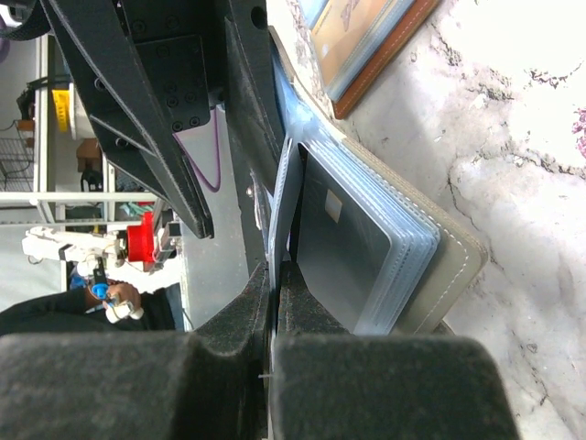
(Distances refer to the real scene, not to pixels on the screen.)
What is the distance between point (x=159, y=423) and point (x=65, y=197), measured point to point?
2.124 m
Q: distance between point (x=471, y=49) and point (x=465, y=218)?
0.080 m
Point (x=525, y=407) and point (x=193, y=46): distance?
0.222 m
0.3 m — is point (x=193, y=46) closer than that to the camera? True or false?
true
distance camera point (x=342, y=94)
0.248 m
the depth at point (x=525, y=407)?
0.153 m
